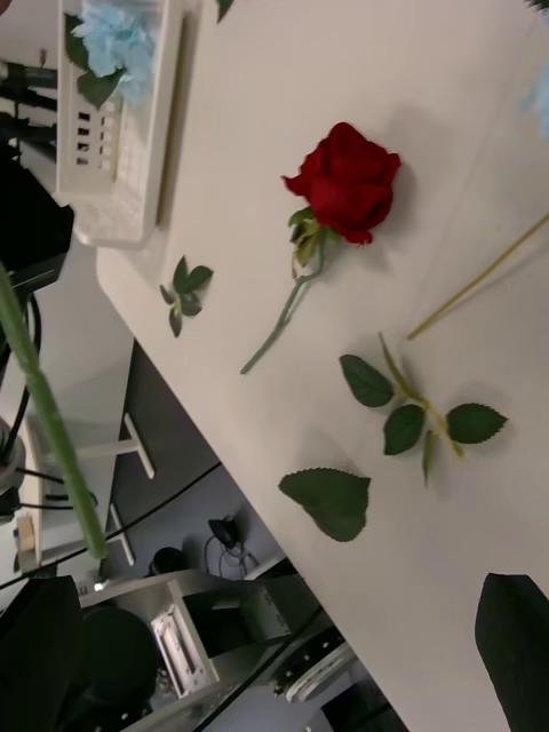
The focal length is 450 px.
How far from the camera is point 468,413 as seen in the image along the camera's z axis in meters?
0.307

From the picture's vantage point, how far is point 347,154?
0.328m

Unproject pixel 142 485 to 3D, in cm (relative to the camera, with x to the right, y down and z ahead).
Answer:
(-94.6, 88.4, 336.2)

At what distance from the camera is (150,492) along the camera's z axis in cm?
322.9

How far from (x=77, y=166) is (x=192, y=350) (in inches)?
17.85

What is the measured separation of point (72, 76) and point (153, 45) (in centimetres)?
17.8

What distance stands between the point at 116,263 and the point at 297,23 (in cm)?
64.8

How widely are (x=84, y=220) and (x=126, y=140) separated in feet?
0.612

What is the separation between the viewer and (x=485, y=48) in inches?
11.38

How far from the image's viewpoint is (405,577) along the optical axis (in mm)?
383

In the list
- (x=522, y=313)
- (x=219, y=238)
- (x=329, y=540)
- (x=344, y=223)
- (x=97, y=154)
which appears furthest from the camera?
(x=97, y=154)

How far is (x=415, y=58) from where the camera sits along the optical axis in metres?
0.332

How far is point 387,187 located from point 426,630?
1.175 feet

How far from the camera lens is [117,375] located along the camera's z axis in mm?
3176

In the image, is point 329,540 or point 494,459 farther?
point 329,540

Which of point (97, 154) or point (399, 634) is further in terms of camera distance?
point (97, 154)

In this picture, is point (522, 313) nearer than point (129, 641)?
Yes

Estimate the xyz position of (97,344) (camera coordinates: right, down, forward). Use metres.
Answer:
(-1.111, -0.148, 2.919)

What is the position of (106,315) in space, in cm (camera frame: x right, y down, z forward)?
(-101.3, -32.9, 281.3)

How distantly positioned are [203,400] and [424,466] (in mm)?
392

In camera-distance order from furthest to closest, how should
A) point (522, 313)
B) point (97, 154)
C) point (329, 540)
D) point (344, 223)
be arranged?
point (97, 154) → point (329, 540) → point (344, 223) → point (522, 313)

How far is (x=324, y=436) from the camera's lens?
0.454m

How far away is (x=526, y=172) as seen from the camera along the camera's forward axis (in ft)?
0.903
